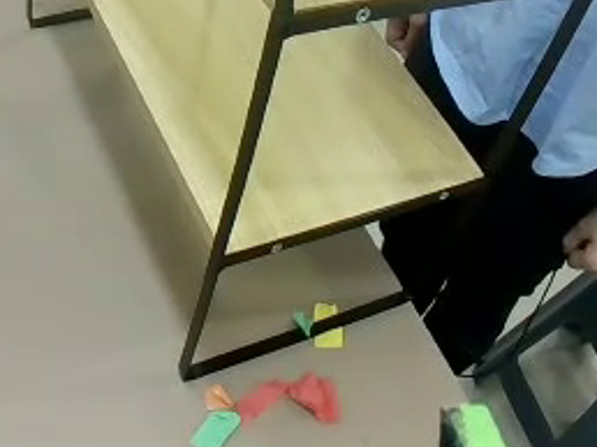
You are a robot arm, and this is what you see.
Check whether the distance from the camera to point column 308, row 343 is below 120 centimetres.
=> yes
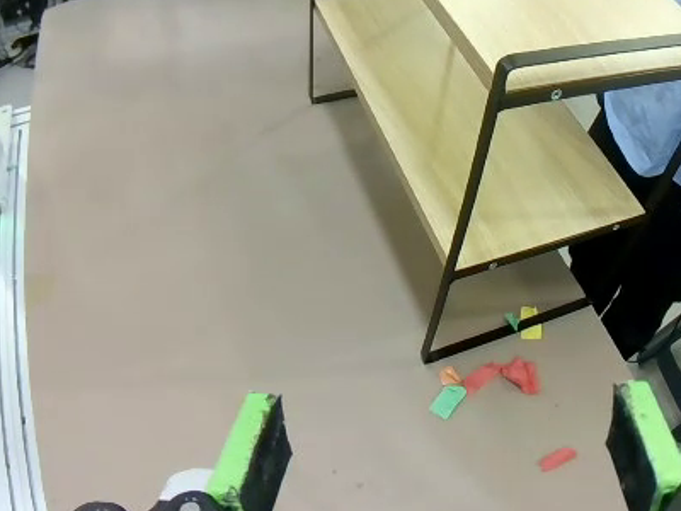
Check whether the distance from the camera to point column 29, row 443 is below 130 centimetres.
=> yes
